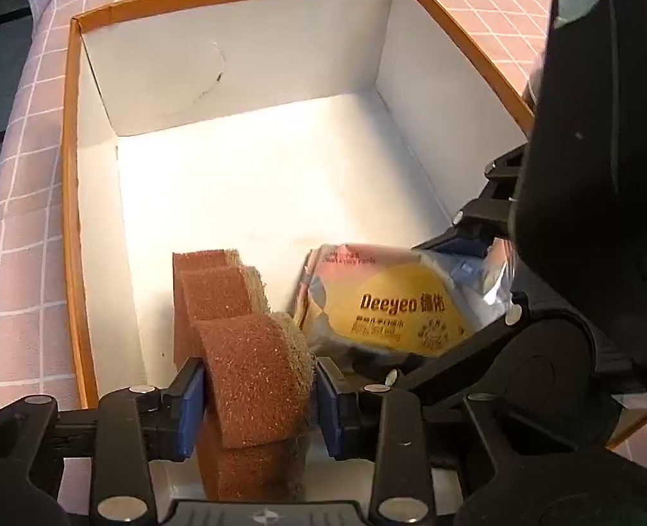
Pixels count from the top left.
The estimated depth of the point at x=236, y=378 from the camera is 5.2 inches.
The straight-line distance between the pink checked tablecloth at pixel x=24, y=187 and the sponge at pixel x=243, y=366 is 10.8 inches.
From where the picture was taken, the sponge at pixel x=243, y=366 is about 5.3 inches away.
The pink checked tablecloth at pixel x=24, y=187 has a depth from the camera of 12.0 inches.
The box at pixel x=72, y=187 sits 7.1 inches from the camera.
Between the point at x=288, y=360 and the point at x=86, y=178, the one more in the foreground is the point at x=288, y=360.
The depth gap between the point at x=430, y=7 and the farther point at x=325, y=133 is 3.4 inches.
